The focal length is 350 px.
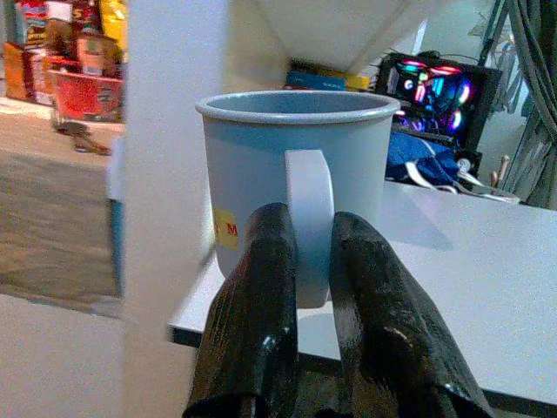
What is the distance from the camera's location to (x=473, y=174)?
42.36 inches

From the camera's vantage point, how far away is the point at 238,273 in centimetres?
6.7

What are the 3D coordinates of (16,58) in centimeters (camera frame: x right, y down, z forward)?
(-59.1, -32.9, 79.2)

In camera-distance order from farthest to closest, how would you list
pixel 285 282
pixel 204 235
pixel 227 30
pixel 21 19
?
1. pixel 21 19
2. pixel 204 235
3. pixel 227 30
4. pixel 285 282

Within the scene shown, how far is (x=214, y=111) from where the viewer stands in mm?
127

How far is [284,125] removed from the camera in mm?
113

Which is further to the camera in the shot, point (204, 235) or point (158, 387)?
point (158, 387)

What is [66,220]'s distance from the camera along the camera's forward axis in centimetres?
39.0

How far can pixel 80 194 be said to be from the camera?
1.236 ft

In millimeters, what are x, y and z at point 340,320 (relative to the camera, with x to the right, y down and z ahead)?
(13, 24, 74)

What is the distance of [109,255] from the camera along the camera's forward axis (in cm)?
39.9

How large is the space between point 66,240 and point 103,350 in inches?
6.28

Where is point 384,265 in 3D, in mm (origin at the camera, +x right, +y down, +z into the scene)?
(20, 12, 68)

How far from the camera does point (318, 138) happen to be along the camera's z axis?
0.113 metres

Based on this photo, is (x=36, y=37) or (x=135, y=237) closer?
(x=135, y=237)

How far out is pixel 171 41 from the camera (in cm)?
31.0

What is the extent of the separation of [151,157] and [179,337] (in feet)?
0.590

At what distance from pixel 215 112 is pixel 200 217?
0.820 feet

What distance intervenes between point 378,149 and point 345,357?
0.278ft

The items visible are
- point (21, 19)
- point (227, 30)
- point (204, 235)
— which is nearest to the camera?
point (227, 30)

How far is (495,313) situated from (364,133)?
1.108ft

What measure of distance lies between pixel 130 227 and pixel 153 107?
0.441 feet

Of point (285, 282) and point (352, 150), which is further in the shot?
point (352, 150)
